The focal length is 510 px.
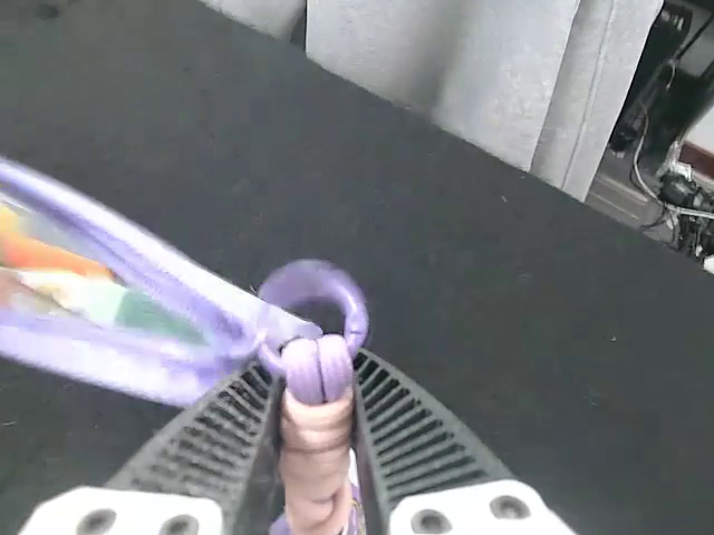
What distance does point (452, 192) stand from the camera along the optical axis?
384 millimetres

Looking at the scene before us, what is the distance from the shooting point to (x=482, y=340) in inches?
12.79

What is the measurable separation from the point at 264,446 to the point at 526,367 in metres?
0.257

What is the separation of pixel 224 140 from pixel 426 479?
0.339 meters

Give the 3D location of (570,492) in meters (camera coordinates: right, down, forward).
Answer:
(0.123, 0.129, 0.284)

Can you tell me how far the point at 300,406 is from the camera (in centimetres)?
11.2

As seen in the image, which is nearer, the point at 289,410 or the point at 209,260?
the point at 289,410

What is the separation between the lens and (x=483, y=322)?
13.05 inches

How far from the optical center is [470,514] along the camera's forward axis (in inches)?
2.99

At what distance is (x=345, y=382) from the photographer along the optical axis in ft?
0.375

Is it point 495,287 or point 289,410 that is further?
point 495,287

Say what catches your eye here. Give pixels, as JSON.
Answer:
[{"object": "pouch", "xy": [102, 300]}]

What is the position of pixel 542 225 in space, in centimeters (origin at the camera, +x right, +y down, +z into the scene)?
(14.3, -2.7, 37.8)

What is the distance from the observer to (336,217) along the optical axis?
1.177 feet

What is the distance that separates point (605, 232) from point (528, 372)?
13.7cm

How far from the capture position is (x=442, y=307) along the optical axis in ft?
1.095

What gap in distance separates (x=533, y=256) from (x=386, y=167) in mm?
127

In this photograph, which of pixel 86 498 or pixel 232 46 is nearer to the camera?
pixel 86 498
